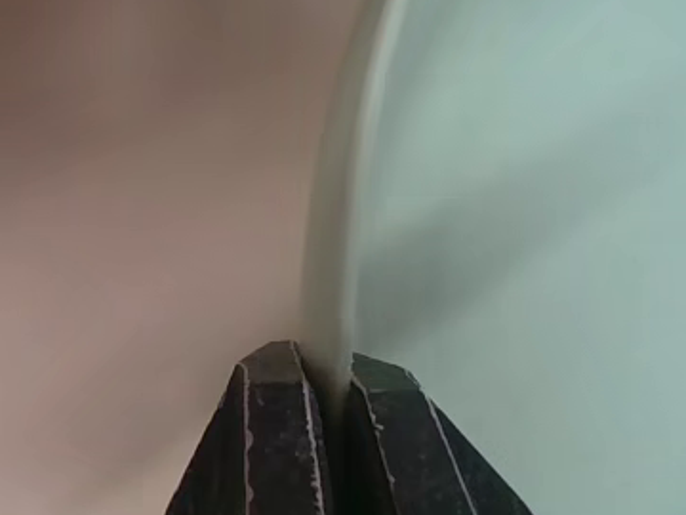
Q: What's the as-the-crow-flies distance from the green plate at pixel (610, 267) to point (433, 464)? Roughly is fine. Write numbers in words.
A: Three inches
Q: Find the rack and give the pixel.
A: Rack not visible
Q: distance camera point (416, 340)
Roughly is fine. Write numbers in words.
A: Five inches
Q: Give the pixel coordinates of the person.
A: Not in frame
